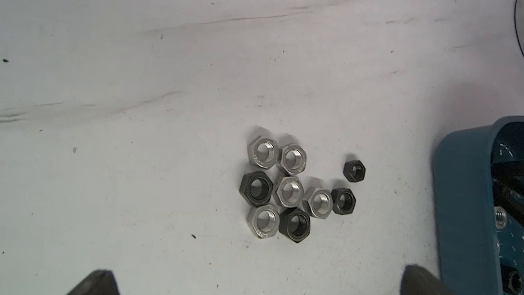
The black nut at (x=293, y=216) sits 16 cm from the gripper's fingertips.
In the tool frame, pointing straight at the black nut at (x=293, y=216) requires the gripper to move down.
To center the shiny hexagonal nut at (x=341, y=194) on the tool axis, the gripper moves 8 cm right and 10 cm down.
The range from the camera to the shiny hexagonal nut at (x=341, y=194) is 27 cm.
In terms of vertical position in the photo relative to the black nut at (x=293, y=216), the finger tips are further down.
